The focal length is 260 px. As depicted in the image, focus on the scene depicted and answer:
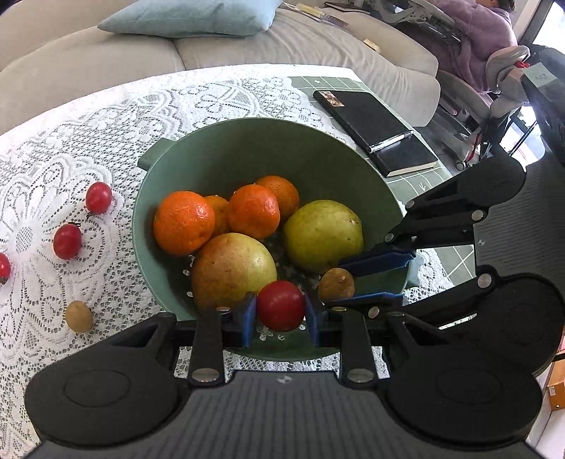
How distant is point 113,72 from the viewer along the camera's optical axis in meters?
0.37

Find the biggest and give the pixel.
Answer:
[184, 222]

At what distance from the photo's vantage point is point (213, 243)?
0.585ft

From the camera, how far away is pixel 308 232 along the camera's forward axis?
20.5cm

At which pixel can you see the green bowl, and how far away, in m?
(247, 141), 0.223 m

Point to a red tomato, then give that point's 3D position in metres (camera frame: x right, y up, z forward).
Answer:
(280,305), at (-0.002, -0.038, 0.142)

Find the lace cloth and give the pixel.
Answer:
(53, 169)

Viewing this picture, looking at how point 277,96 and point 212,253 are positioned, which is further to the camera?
point 277,96

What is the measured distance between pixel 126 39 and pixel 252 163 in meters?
0.60

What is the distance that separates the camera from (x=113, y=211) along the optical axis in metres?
0.23

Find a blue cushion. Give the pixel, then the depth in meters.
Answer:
(190, 17), 0.428 meters

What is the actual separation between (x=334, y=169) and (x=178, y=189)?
140 mm

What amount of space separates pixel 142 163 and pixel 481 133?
1661 mm

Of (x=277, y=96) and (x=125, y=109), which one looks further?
(x=277, y=96)

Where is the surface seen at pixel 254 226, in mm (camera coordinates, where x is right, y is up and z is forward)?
(-22, 7, 197)

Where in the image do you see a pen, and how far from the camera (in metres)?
(390, 137), 0.381 metres

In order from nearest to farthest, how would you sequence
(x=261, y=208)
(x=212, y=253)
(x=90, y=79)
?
(x=212, y=253)
(x=261, y=208)
(x=90, y=79)

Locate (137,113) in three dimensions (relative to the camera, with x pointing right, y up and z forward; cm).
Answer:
(-21.2, 17.7, 31.0)

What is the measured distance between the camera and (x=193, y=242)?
0.557 ft

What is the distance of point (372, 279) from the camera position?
18.7 centimetres

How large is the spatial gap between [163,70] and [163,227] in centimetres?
45.1

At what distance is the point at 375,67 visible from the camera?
0.68 meters

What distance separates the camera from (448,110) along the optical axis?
158.3 centimetres
